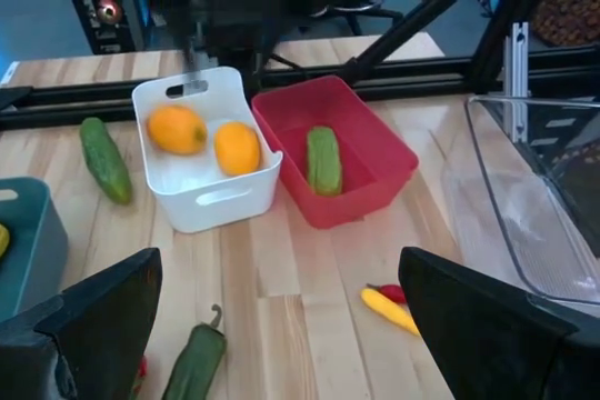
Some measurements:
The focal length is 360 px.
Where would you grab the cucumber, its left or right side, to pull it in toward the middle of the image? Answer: right
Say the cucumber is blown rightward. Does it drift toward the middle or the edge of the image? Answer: the middle
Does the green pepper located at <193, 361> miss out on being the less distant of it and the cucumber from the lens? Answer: no
